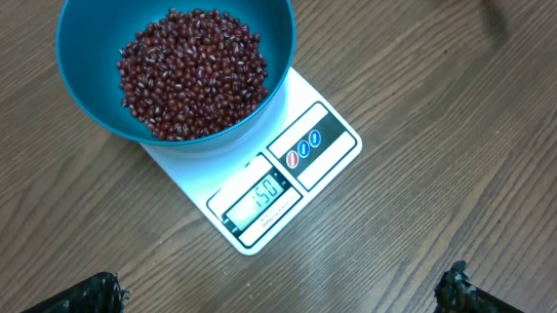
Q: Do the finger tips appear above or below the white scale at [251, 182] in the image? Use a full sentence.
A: In the image, the finger tips are below the white scale at [251, 182].
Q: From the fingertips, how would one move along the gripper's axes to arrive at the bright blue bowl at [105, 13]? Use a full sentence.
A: 142 millimeters to the left, 71 millimeters up and 222 millimeters forward to get there.
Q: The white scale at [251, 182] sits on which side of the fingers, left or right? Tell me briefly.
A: The answer is left.
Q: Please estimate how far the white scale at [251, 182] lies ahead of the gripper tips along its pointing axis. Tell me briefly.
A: 193 millimeters forward.
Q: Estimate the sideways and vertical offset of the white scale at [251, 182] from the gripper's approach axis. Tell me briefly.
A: It's 27 millimeters to the left and 64 millimeters down.
